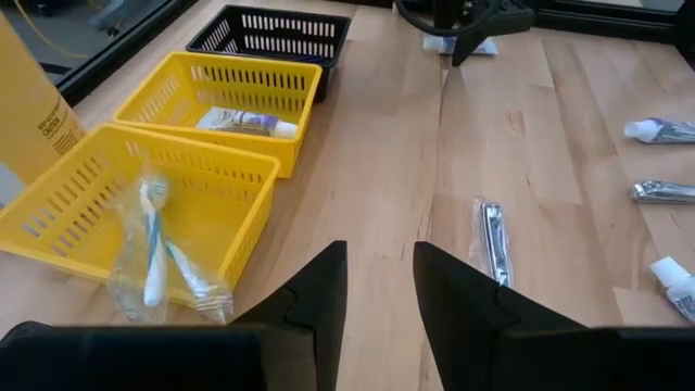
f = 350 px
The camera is 23.9 cm above the table.
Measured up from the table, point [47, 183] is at 5.1 cm.
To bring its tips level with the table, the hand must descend 14.2 cm.
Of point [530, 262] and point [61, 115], point [61, 115] is higher.
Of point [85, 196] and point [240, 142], point [85, 196] is lower.
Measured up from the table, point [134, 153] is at 3.6 cm.
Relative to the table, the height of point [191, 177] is 2.4 cm.
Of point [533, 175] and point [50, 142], point [50, 142] is higher.
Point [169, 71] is 4.6 cm above the table.
